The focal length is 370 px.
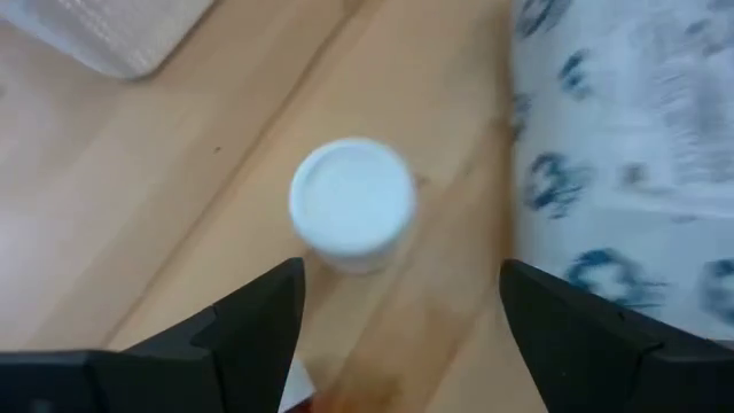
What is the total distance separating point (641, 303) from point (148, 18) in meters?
0.253

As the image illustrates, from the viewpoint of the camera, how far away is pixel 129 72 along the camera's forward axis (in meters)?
0.205

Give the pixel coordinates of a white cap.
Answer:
(351, 205)

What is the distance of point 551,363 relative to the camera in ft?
0.267

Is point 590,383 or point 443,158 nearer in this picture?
point 590,383

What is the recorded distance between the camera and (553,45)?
160mm

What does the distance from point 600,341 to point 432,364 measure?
120mm

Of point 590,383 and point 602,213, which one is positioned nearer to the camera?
point 590,383

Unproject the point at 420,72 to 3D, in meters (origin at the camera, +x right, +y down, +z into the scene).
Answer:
(0.029, -0.081, 0.218)

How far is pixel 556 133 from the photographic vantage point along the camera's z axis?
152mm

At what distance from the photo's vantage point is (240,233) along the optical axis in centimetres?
19.1

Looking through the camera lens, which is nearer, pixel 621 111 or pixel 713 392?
pixel 713 392

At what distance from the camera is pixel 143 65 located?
0.205 metres

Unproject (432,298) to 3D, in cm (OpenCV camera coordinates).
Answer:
(3.1, 4.4, 18.4)

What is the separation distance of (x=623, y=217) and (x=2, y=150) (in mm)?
303

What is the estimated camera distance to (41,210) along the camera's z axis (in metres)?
0.192

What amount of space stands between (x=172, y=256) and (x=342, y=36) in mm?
158

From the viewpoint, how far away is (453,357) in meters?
0.176
